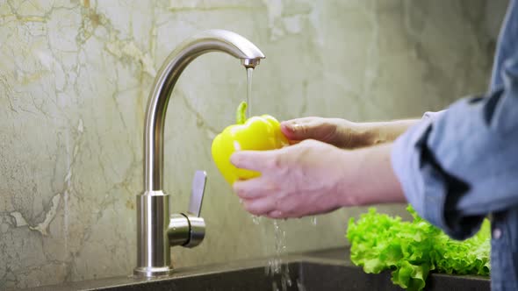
Between the yellow bell pepper and the curved faucet neck, the greater distance from the camera belongs to the curved faucet neck.
The photo places the chrome faucet spout @ (154,121) at a depth of 1.3 m.
The estimate for the length of the chrome faucet spout @ (154,121) is 0.3 m.
